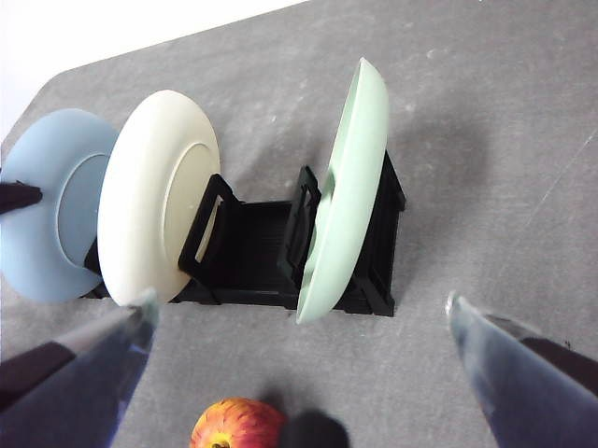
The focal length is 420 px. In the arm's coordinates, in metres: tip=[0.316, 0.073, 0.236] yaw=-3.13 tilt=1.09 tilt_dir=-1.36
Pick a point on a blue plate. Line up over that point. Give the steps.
Blue plate: pixel (61, 154)
Going straight down, the gripper lands: below the picture
Error right in the picture ≈ -0.259 m
Error up in the picture ≈ 0.227 m
Picture right, in the arm's axes = (cos(yaw), sin(yaw)) = (cos(-3.13), sin(-3.13)) = (-1.000, -0.012)
Picture up, in the arm's axes = (-sin(yaw), cos(yaw)) = (0.012, -1.000)
Move = error right × picture right + error up × picture up = -0.259 × (-1.000, -0.012) + 0.227 × (0.012, -1.000) = (0.262, -0.224) m
Goal = tip + move = (0.316, 0.073) + (0.262, -0.224) = (0.578, -0.151) m
Distance to move = √(0.262² + (-0.224)²) = 0.345 m
Lined up to begin with (within 0.02 m)? 0.345 ≥ 0.02, so no
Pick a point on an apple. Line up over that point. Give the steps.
Apple: pixel (237, 422)
Going straight down, the gripper lands: below the picture
Error right in the picture ≈ -0.108 m
Error up in the picture ≈ 0.011 m
Picture right, in the arm's axes = (cos(yaw), sin(yaw)) = (cos(-3.13), sin(-3.13)) = (-1.000, -0.012)
Picture up, in the arm's axes = (-sin(yaw), cos(yaw)) = (0.012, -1.000)
Move = error right × picture right + error up × picture up = -0.108 × (-1.000, -0.012) + 0.011 × (0.012, -1.000) = (0.108, -0.010) m
Goal = tip + move = (0.316, 0.073) + (0.108, -0.010) = (0.424, 0.063) m
Distance to move = √(0.108² + (-0.010)²) = 0.108 m
Lined up to begin with (within 0.02 m)? 0.108 ≥ 0.02, so no
